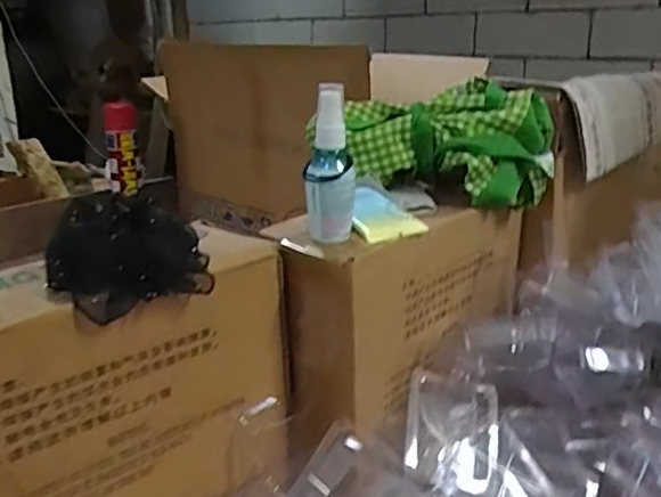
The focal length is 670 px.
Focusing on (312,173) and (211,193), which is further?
(211,193)

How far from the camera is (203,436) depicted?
0.519 m

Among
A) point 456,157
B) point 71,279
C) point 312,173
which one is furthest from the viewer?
point 456,157

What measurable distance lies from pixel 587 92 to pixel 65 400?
0.549 m

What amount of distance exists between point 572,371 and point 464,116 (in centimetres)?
26.3

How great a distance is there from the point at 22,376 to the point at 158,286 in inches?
3.81

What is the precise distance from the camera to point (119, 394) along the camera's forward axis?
1.509ft

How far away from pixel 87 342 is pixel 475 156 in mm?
369

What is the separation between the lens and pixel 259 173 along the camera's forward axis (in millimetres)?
1351

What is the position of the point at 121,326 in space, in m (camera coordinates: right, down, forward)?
(-0.138, 0.051, 0.444)

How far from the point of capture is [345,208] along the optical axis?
0.536m

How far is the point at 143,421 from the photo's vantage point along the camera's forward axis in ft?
1.569

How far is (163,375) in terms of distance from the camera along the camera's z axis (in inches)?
19.02

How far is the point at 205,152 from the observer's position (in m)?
1.410

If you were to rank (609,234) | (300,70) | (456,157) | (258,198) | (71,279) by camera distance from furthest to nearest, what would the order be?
(258,198) → (300,70) → (609,234) → (456,157) → (71,279)

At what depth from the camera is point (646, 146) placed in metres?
0.756

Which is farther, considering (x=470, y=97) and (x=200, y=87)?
(x=200, y=87)

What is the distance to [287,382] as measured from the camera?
1.842 feet

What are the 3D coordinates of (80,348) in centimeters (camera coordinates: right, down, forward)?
(-15.9, 6.4, 42.9)

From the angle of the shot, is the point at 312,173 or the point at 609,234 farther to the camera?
the point at 609,234

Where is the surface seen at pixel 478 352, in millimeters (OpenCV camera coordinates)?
(132, 93, 603)

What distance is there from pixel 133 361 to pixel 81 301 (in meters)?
0.062

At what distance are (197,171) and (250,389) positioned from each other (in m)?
0.991
